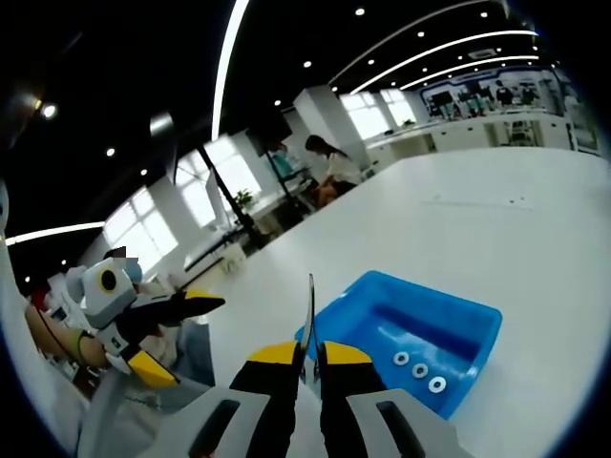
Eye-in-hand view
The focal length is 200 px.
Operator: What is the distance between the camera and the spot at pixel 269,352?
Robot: The spot at pixel 269,352 sits 8.2 centimeters from the camera.
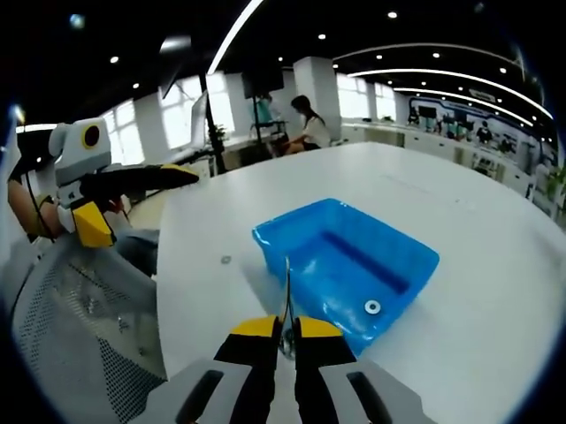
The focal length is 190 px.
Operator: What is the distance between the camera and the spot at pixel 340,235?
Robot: The spot at pixel 340,235 sits 24.9 centimeters from the camera.
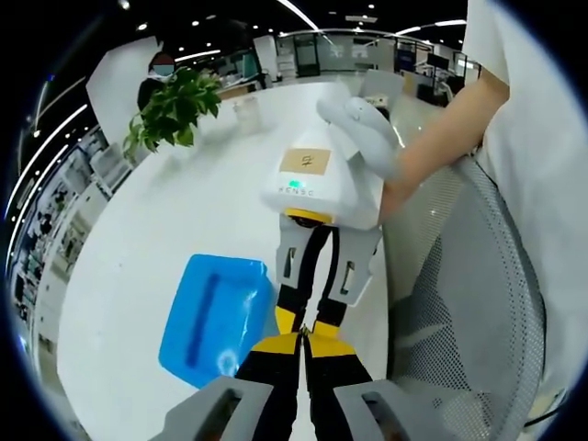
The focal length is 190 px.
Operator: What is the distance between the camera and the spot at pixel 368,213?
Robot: The spot at pixel 368,213 sits 10.9 centimeters from the camera.
